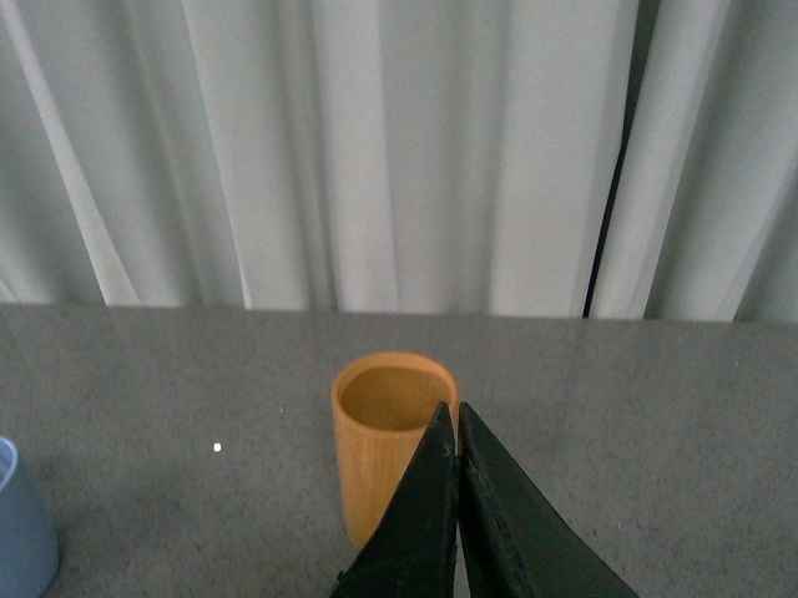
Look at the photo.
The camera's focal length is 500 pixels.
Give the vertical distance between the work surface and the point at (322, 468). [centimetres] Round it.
0
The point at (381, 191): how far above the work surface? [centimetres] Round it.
17
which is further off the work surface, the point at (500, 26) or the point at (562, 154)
point at (500, 26)
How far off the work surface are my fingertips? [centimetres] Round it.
27
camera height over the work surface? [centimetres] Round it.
34
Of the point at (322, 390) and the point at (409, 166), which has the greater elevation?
point at (409, 166)
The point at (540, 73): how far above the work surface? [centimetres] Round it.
29
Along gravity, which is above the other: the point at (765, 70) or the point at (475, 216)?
point at (765, 70)
